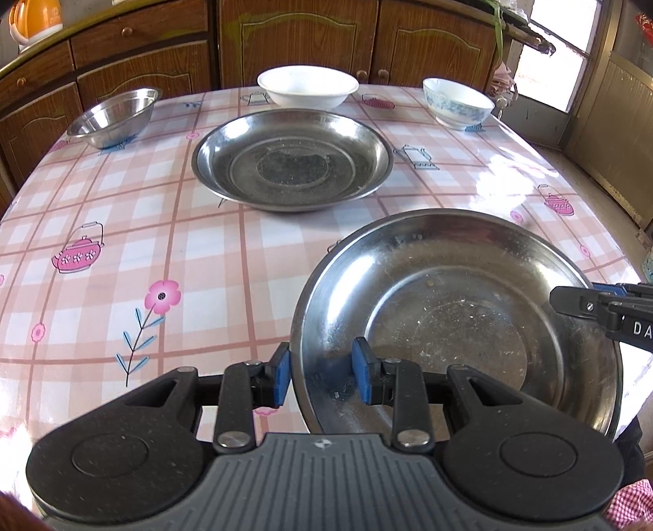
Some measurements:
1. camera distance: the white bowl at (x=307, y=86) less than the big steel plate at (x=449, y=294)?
No.
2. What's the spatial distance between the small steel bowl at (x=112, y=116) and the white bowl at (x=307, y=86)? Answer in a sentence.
Taking depth into account, the small steel bowl at (x=112, y=116) and the white bowl at (x=307, y=86) are 34.3 cm apart.
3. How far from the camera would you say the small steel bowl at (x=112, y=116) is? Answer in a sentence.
The z-distance from the camera to the small steel bowl at (x=112, y=116) is 37.0 cm.
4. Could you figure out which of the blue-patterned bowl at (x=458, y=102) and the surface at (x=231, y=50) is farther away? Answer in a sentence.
Of the blue-patterned bowl at (x=458, y=102) and the surface at (x=231, y=50), the one with the larger depth is the surface at (x=231, y=50).
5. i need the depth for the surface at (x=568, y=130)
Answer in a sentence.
Seen from the camera, the surface at (x=568, y=130) lies at a depth of 152.0 cm.
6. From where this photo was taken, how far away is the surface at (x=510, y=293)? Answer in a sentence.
The camera is separated from the surface at (x=510, y=293) by 18.9 cm.
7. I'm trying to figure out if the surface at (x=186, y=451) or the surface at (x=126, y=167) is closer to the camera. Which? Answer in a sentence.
Between the surface at (x=186, y=451) and the surface at (x=126, y=167), the one more in the foreground is the surface at (x=186, y=451).
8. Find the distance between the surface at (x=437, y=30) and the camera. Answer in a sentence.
From the lens, the surface at (x=437, y=30) is about 55.2 cm away.
